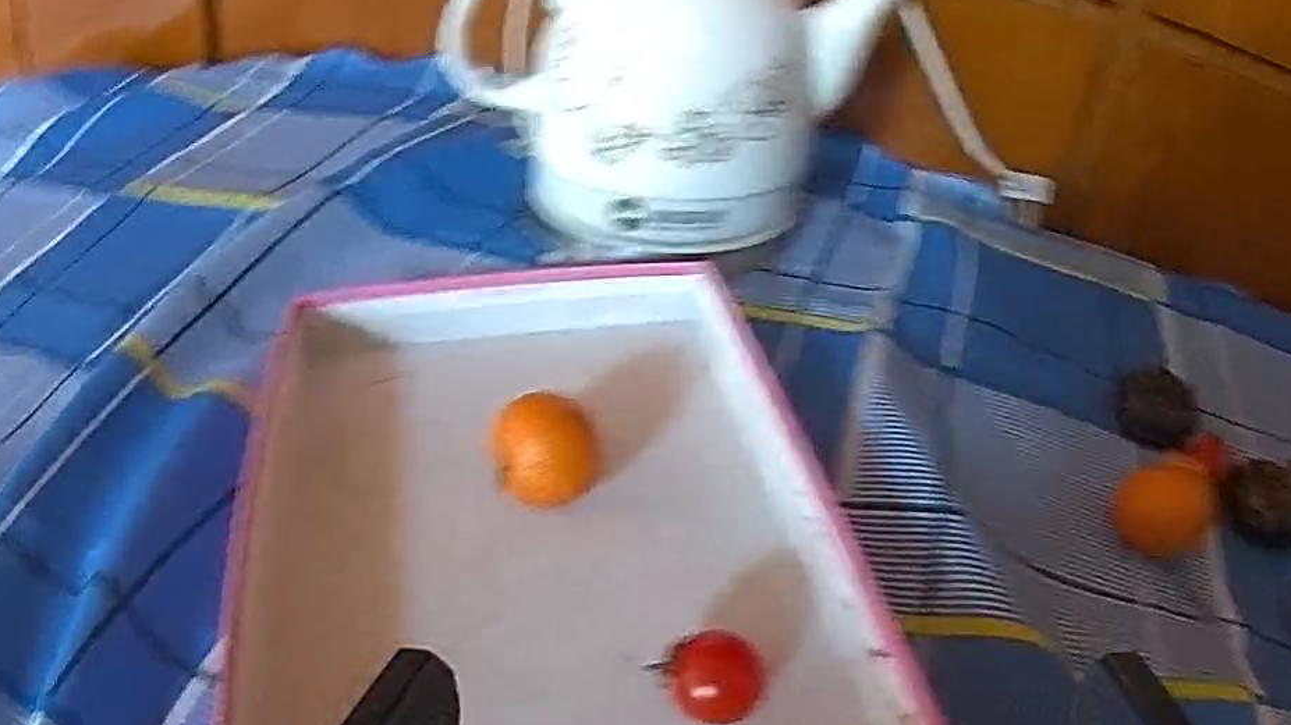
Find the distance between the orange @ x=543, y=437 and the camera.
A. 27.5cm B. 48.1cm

A

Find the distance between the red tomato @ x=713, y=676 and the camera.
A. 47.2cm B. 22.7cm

B

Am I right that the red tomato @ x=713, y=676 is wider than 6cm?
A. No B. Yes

A

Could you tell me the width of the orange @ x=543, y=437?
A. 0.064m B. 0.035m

B

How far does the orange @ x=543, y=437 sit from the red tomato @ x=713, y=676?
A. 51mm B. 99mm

B

